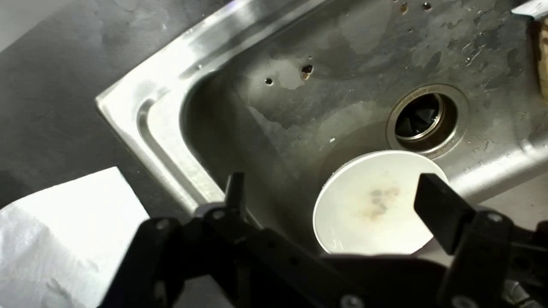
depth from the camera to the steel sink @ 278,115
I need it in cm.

40.2 centimetres

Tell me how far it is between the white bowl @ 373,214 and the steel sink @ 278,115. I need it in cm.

19.7 centimetres

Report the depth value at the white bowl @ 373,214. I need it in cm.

44.8 centimetres

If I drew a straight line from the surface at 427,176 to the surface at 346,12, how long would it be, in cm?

26.2 centimetres

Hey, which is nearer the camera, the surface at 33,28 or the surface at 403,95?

The surface at 33,28

